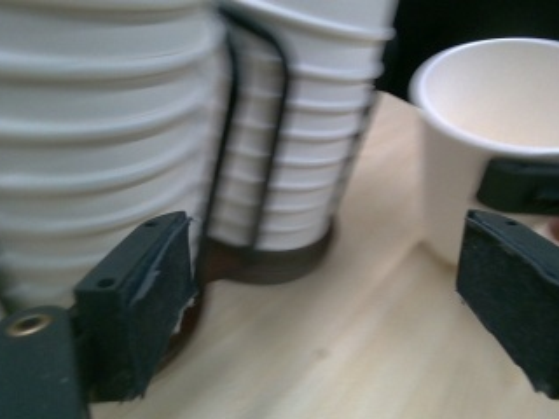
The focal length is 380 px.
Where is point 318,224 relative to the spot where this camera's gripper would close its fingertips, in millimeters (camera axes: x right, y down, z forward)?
(10, 1, 101)

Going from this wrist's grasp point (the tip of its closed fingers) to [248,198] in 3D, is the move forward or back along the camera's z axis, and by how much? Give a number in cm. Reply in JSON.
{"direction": "forward", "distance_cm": 7.3}

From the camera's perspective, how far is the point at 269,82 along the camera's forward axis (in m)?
0.15

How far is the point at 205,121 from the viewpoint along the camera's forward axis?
0.418 ft

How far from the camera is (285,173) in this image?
178 mm

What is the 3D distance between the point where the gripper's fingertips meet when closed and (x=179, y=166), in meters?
0.05

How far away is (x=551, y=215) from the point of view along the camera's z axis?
0.15m

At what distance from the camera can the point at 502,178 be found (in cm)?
15.0

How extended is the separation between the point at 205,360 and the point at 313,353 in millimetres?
52

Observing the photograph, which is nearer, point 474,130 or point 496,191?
point 496,191

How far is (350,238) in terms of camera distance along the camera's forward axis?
25.9 cm

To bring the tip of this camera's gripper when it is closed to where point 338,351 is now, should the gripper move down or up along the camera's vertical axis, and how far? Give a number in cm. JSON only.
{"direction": "down", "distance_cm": 6.4}

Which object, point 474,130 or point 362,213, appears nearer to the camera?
point 474,130

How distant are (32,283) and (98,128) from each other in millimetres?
58

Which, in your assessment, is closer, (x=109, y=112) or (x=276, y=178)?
(x=109, y=112)

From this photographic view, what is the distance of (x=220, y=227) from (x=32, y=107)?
127mm

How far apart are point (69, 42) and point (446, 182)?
16.8 cm

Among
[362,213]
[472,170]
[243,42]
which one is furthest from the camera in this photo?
[362,213]

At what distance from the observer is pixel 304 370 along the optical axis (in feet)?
0.58

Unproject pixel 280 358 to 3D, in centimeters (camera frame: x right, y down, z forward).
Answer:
(0.0, 7.1, 17.9)

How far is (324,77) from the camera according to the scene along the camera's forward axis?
6.05 inches

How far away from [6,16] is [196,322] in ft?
0.45

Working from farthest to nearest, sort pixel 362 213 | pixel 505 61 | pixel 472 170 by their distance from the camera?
pixel 362 213, pixel 505 61, pixel 472 170

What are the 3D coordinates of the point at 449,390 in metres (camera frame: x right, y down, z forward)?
(0.084, 0.090, 0.185)

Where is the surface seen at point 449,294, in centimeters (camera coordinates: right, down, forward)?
(10.8, 5.4, 23.7)

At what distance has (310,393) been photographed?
0.555 ft

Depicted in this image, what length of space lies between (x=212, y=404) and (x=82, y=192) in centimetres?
10.6
